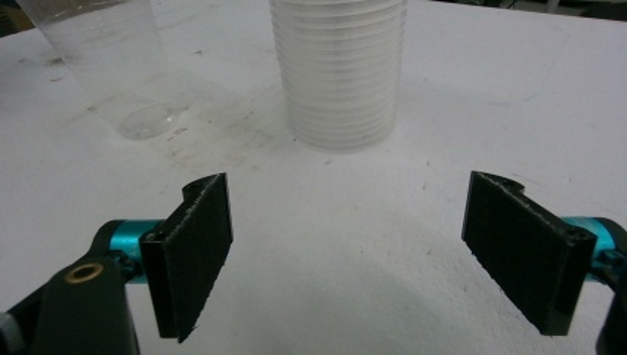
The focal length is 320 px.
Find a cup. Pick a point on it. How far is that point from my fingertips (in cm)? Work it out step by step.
Where the fingertips would meet: at (338, 195), depth ≈ 11.2 cm
Cup: at (101, 33), depth ≈ 17.2 cm
Ahead = object depth - fingertip depth = 17.2 - 11.2 = 6.0 cm
Right of the fingertips ≈ -12.3 cm
Down from the fingertips ≈ -8.4 cm
Distance = √(ahead² + right² + down²) = √(6.0² + (-12.3)² + (-8.4)²) = 16.1 cm
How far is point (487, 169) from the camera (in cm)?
17.1
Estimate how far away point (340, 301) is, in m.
0.126
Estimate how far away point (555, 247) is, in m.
0.066
